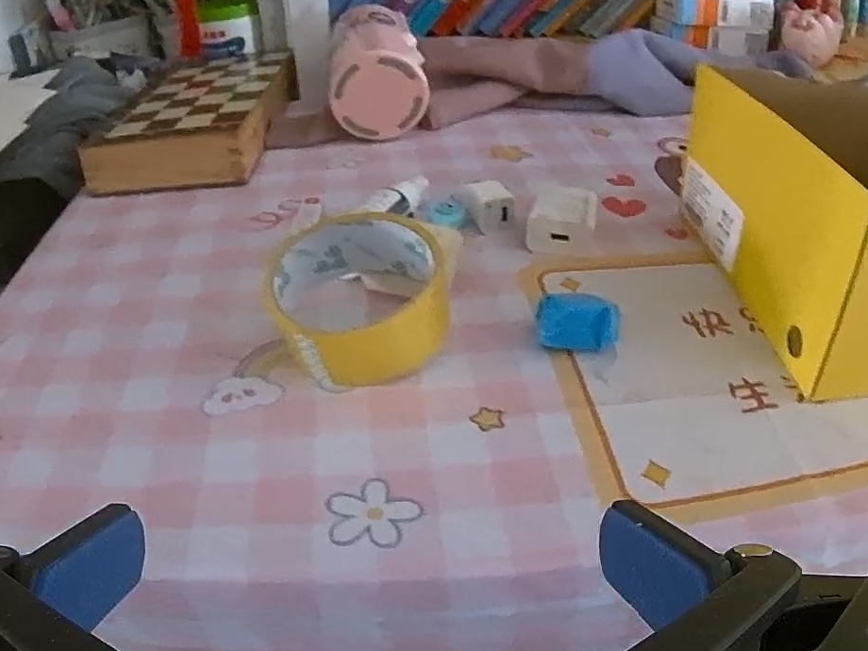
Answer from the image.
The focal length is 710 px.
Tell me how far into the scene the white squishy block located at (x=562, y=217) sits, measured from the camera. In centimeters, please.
44.3 cm.

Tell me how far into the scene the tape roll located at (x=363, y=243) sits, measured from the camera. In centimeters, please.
38.9 cm.

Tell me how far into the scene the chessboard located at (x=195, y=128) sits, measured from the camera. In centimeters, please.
55.6 cm.

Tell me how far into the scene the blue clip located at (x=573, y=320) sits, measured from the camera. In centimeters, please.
36.5 cm.

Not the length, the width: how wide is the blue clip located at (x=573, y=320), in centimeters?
3.1 cm.

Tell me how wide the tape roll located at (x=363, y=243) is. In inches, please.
3.6 in.

